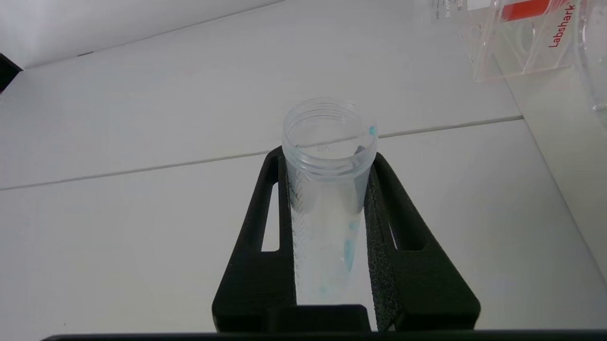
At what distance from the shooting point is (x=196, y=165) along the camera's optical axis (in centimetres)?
47.4

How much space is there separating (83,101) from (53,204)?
9.96 inches

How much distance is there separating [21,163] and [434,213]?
748 mm

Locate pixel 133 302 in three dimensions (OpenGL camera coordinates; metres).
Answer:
(-0.213, -0.172, -0.387)

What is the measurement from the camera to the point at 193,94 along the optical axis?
1.835 ft

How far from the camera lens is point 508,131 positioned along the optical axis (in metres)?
0.360

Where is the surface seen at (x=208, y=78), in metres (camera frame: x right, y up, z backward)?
(-0.171, 0.167, -0.568)

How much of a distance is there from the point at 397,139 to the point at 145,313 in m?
0.385

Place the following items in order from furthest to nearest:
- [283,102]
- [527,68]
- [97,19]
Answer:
1. [97,19]
2. [283,102]
3. [527,68]

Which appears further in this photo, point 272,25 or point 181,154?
point 272,25

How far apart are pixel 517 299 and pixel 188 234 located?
37.8cm

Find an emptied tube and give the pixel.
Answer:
(327, 190)

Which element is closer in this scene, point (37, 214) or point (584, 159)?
point (584, 159)

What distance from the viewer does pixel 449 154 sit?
1.196 feet

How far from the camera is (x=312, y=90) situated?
47.7cm

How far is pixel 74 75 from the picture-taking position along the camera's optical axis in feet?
2.370

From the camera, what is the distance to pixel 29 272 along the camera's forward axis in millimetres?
449

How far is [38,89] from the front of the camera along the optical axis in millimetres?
740
